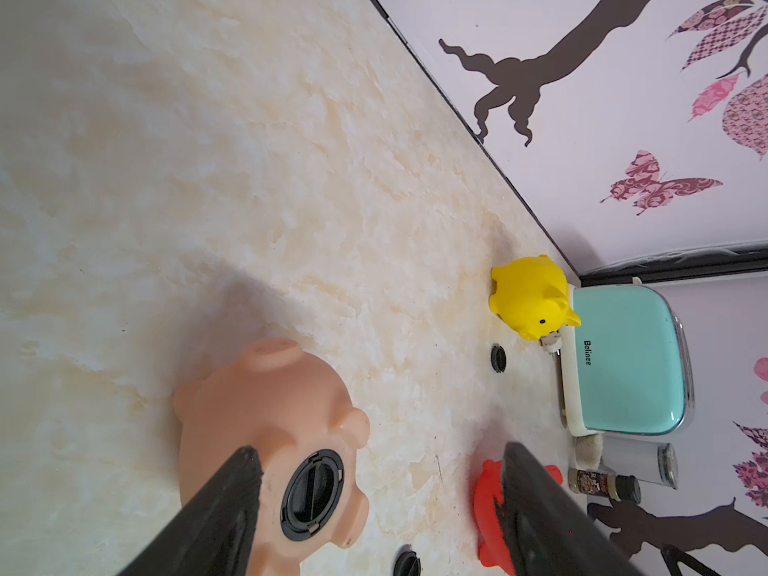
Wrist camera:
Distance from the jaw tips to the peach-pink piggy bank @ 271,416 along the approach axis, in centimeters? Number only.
6.9
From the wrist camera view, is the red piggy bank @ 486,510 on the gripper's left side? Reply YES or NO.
NO.
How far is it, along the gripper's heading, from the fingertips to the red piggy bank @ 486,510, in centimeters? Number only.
19.3
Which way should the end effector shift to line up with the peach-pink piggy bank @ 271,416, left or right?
left
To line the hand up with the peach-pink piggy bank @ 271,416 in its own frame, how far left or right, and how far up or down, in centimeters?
left 5.4, down 6.0
